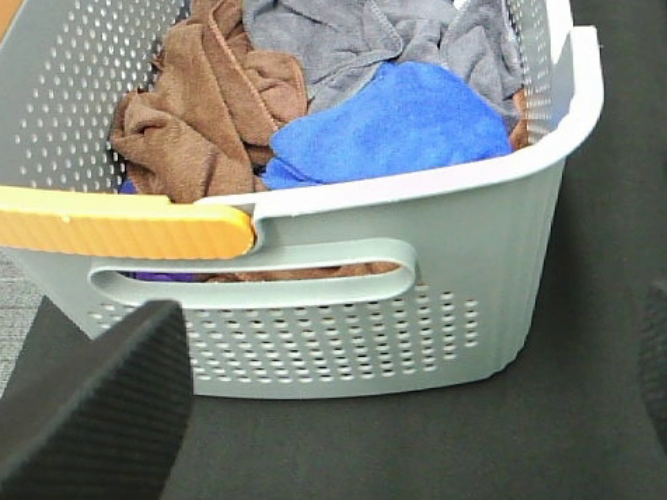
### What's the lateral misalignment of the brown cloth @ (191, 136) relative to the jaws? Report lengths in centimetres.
Left by 12.1 cm

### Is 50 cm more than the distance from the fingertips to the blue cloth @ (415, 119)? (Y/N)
Y

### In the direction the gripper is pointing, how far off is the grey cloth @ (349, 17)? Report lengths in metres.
0.388 m

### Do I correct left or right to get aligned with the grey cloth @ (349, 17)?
Left

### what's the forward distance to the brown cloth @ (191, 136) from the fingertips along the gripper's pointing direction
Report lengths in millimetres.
279 mm

